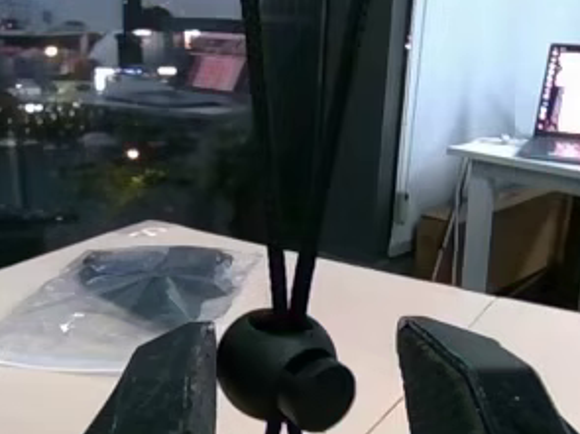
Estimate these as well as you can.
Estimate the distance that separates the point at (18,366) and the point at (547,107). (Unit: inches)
56.5
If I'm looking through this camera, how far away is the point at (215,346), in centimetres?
10.3
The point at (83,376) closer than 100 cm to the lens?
Yes.
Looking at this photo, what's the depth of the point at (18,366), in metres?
0.526
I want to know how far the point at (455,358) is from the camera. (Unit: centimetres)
8.2
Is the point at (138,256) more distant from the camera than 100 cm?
No.
